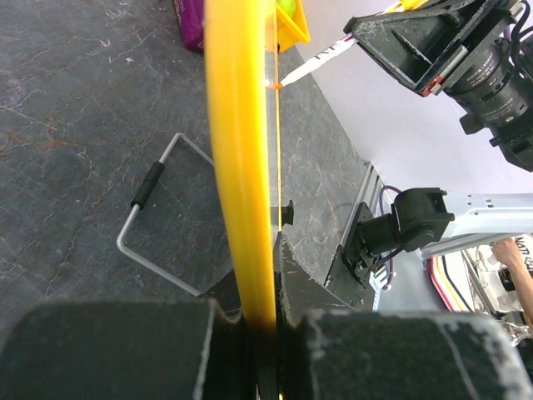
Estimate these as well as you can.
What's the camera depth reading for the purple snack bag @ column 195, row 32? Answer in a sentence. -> Looking through the camera, the purple snack bag is about 38.8 centimeters away.
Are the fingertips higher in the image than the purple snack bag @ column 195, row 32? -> No.
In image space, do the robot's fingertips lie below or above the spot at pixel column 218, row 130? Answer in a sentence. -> The robot's fingertips appear below the spot at pixel column 218, row 130 in the picture.
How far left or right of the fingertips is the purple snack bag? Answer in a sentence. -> The lateral shift required before the jaws line up with the purple snack bag is 8.7 centimeters left.
